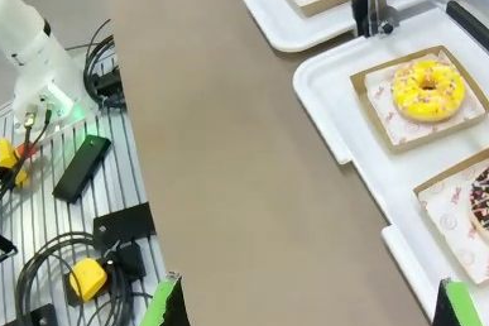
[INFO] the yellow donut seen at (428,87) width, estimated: 9 centimetres
